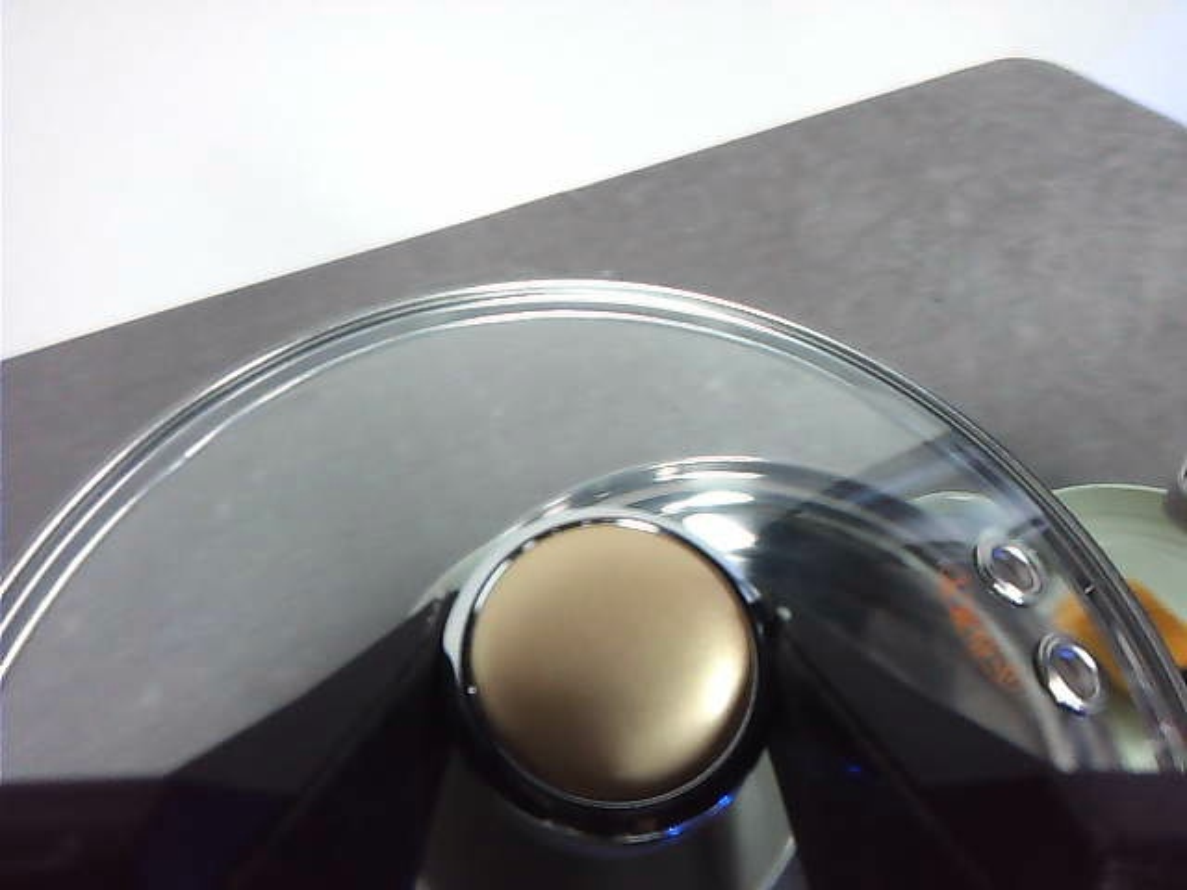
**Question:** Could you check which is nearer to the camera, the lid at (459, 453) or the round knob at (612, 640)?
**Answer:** The round knob sits closer.

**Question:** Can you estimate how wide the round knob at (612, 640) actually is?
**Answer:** Just about 0.036m.

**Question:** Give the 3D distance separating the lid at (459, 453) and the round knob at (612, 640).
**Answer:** roughly 0.080m

